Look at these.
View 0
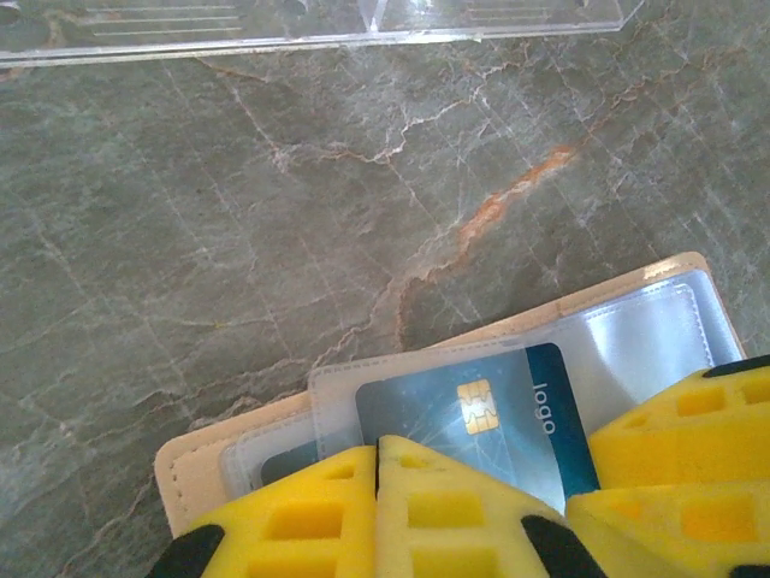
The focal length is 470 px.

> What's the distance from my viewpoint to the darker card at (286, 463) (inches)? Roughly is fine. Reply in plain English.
4 inches or so.
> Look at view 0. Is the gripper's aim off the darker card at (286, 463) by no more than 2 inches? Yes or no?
yes
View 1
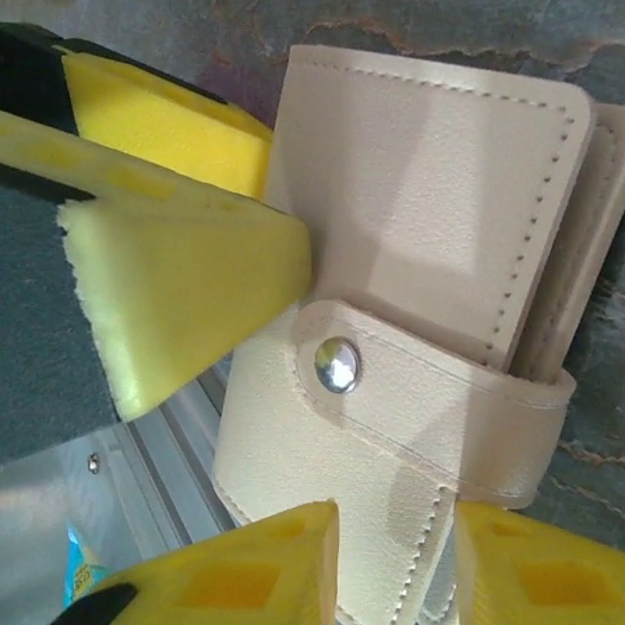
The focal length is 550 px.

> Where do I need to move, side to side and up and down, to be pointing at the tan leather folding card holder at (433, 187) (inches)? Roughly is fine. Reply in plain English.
The move is 0 inches right and 2 inches up.
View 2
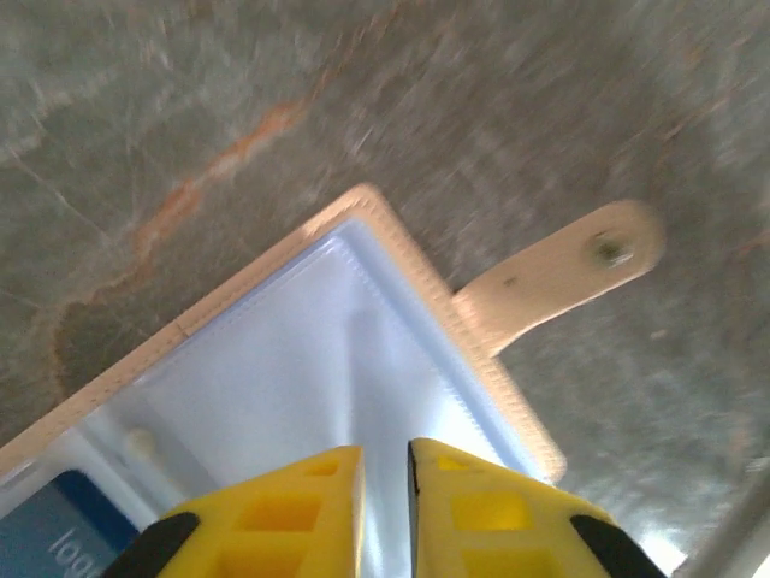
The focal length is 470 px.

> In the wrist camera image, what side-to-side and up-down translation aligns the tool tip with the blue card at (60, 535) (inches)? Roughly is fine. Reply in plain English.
Move the gripper 2 inches left and 0 inches down.
